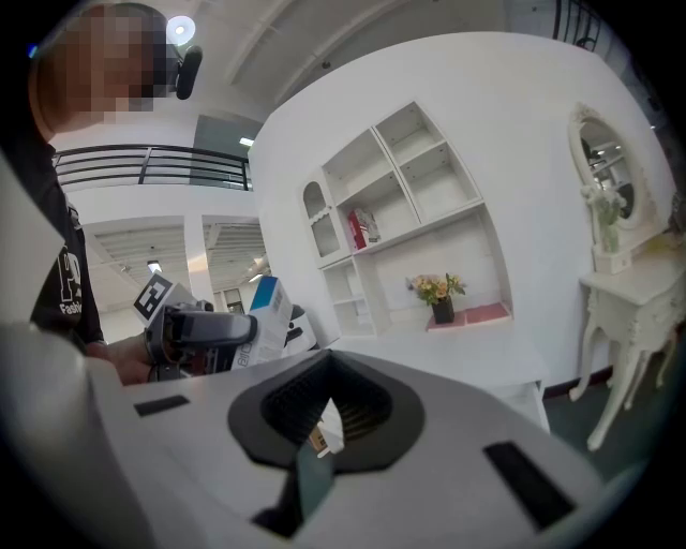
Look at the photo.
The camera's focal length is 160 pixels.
Q1. Looking at this photo, what's the depth of point 360,317?
A1. 1.23 metres

Q2. Does point 252,237 lie farther from the camera than point 400,210? Return a boolean.
A2. true

Q3. How far apart are point 318,320 and point 317,131 in real space, point to point?
A3. 1.80 metres

